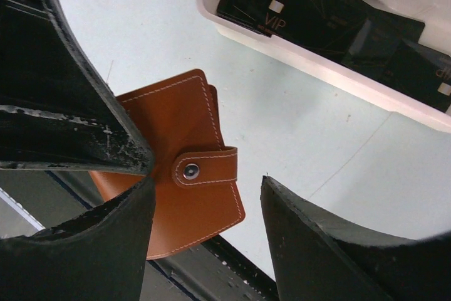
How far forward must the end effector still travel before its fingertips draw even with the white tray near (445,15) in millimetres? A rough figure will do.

Around 152 millimeters forward.

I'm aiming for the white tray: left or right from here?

My answer: right.

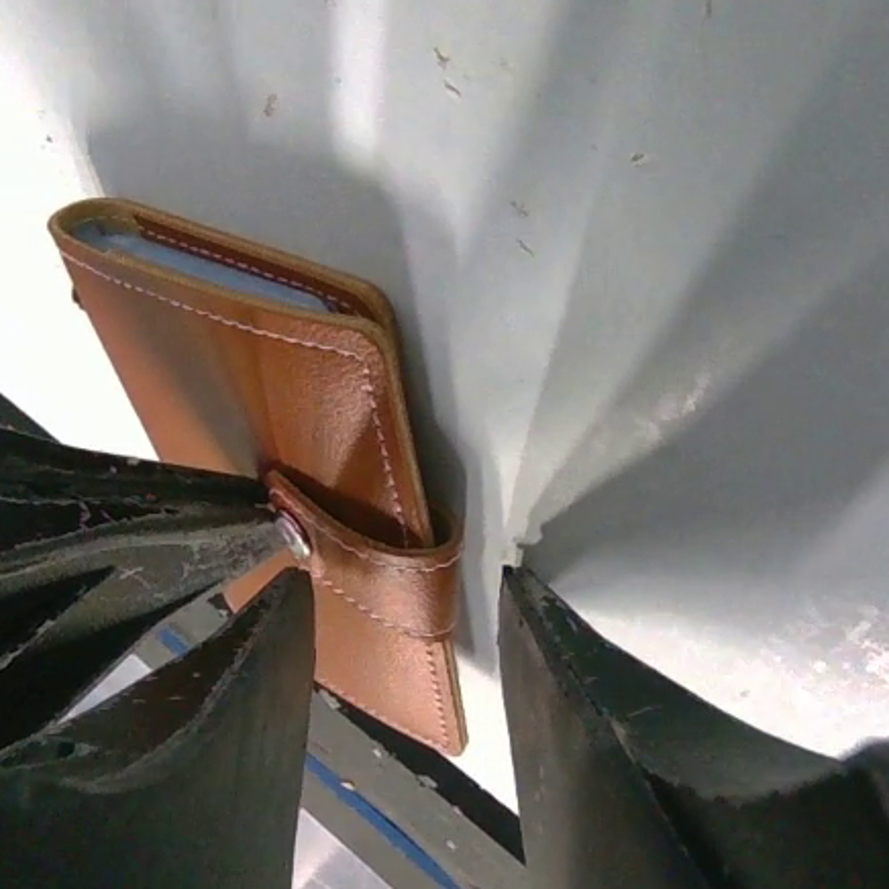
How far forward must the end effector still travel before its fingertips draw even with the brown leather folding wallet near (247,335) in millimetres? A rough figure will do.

Around 19 millimeters forward.

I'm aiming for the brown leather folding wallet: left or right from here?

My answer: left.

